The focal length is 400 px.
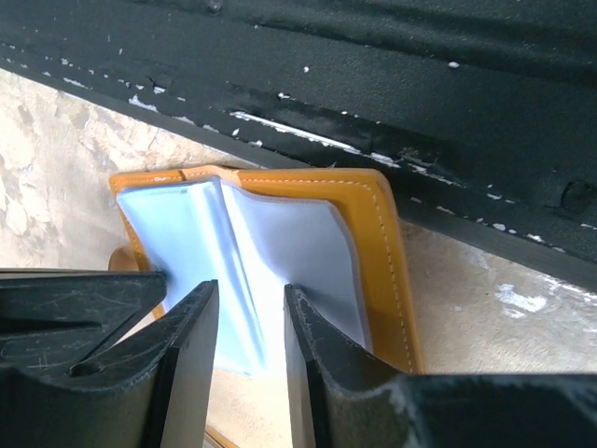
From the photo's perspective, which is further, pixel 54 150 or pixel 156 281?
pixel 54 150

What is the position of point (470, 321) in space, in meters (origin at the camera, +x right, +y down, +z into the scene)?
(0.055, 0.031, 0.132)

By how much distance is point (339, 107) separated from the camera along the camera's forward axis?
0.396 ft

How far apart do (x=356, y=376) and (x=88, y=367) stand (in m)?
0.049

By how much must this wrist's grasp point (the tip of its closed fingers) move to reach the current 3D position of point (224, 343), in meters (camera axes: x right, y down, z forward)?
(-0.017, 0.031, 0.040)

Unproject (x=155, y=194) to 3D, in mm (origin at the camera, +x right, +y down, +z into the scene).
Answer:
(-62, -13, 170)

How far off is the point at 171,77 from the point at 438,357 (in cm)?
14.2

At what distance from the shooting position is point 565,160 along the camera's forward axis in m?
0.098

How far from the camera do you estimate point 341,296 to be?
14.0cm

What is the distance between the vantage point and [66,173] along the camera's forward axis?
0.731 feet

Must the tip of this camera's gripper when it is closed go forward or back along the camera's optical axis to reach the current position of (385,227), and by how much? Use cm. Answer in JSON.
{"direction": "back", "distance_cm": 2.6}

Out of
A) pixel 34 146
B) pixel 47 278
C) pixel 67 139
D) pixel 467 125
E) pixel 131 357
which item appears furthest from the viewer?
pixel 34 146

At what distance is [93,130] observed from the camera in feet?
0.632

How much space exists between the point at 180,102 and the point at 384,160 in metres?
0.082

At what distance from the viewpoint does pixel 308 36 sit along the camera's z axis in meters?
0.116

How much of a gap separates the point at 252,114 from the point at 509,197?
8.3 cm

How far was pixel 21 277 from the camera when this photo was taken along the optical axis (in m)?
0.160

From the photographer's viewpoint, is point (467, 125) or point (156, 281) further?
point (156, 281)

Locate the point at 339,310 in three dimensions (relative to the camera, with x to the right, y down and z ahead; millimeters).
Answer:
(14, 31, 144)

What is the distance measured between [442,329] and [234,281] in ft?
0.269

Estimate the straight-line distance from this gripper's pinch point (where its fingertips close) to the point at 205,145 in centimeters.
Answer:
6.2

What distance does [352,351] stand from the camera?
0.282 ft

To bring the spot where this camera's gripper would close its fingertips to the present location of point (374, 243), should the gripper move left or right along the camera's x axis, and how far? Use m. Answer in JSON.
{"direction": "right", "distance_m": 0.041}

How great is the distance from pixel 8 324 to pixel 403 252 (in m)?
0.161

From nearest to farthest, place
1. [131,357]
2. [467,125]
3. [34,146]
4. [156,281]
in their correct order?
[131,357] < [467,125] < [156,281] < [34,146]

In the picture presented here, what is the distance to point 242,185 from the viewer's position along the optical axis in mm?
145

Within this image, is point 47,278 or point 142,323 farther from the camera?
point 142,323
